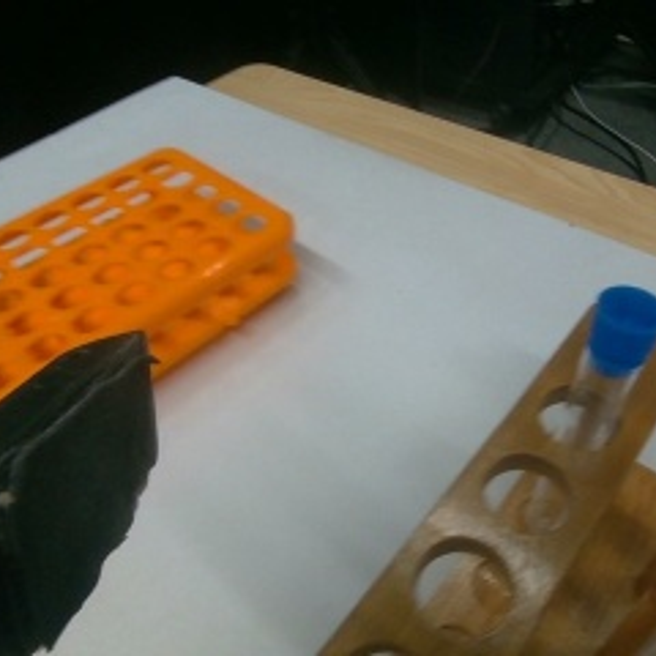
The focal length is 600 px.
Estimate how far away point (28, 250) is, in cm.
30.5
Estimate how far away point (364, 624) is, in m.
0.134
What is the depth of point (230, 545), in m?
0.238
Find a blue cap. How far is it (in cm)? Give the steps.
Pixel: (632, 310)
Edges: (601, 372), (641, 291)
Apparent size = √((641 − 601)² + (372 − 291)²) = 90 px
True size ≈ 2.2 cm
Distance from the camera = focal length × true size ÷ apparent size = 600 × 2.2 ÷ 90 = 14.7 cm
